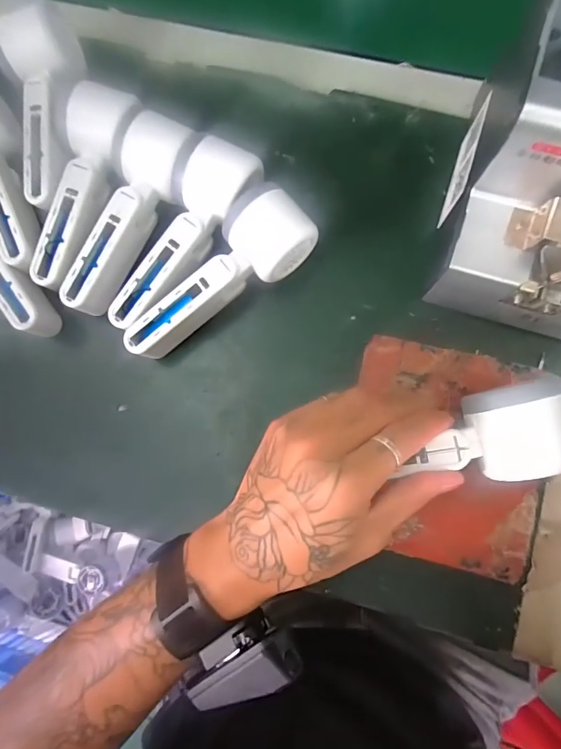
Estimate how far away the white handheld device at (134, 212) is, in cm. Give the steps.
Edge pixels: (168, 118), (85, 313)
True size ≈ 16.6 cm
Apparent size = sqrt((168 - 85)^2 + (313 - 118)^2) = 212 px
Focal length ≈ 430 px
Depth = focal length * true size / apparent size = 430 * 16.6 / 212 = 33.7 cm
